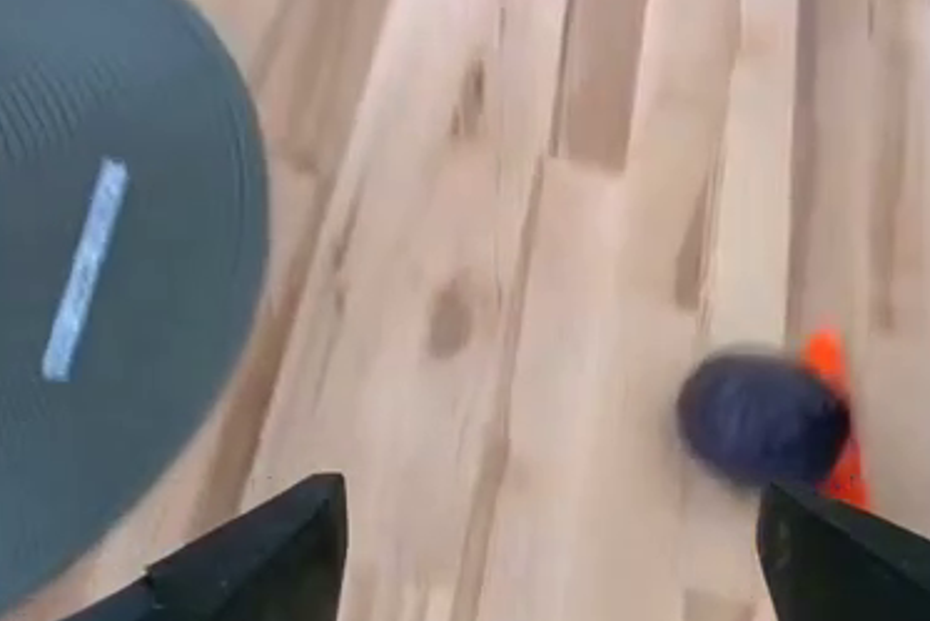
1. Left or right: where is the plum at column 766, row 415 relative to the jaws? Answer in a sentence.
To reach the plum at column 766, row 415, the hand has to go right.
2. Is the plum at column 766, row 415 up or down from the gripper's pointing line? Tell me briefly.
Go down.
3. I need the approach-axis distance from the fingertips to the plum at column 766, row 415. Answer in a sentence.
The forward distance from the fingertips along the approach axis to the plum at column 766, row 415 is 18.3 centimeters.
